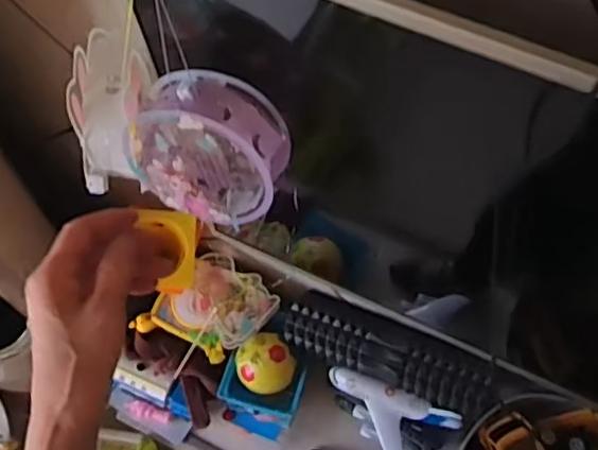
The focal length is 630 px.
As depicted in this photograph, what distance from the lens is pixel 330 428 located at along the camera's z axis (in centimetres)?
143.7

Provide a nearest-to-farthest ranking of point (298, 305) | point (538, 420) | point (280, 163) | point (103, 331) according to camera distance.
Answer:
point (103, 331)
point (280, 163)
point (538, 420)
point (298, 305)

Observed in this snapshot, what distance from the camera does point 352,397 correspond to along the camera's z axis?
1344 mm

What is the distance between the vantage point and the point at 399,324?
4.154 feet

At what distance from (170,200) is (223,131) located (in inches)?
5.81

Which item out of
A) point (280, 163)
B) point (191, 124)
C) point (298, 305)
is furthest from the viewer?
point (298, 305)

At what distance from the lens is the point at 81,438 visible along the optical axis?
37.0 centimetres

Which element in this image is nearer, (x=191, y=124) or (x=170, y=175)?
(x=191, y=124)

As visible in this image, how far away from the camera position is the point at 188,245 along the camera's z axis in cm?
130.0

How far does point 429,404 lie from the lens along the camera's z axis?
1.261 meters

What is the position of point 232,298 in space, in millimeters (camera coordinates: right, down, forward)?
(-139, 154, 1322)

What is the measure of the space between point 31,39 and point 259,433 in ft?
3.063

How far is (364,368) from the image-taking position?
1294 mm

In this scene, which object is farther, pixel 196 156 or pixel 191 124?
pixel 196 156

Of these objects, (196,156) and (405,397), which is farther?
(405,397)

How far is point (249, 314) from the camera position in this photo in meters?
1.324

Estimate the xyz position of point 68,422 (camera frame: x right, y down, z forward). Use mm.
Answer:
(-133, 114, 365)

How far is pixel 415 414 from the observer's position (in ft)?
4.214

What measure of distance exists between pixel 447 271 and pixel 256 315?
1.768ft

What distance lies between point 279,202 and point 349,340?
1.578ft

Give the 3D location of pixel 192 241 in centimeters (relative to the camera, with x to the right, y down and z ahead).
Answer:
(-21.8, 3.4, 129.2)

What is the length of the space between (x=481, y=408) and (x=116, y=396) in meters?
0.795

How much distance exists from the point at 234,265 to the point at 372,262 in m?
0.338
